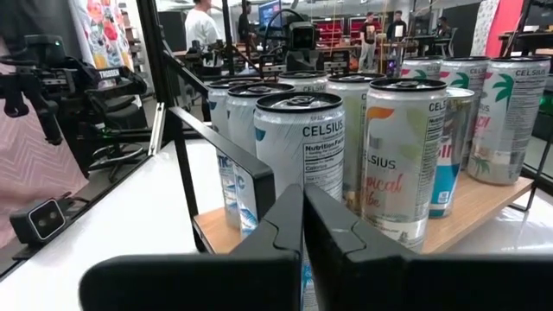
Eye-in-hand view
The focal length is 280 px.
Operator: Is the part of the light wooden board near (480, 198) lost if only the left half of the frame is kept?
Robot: Yes
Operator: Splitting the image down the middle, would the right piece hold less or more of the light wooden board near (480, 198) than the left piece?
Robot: More
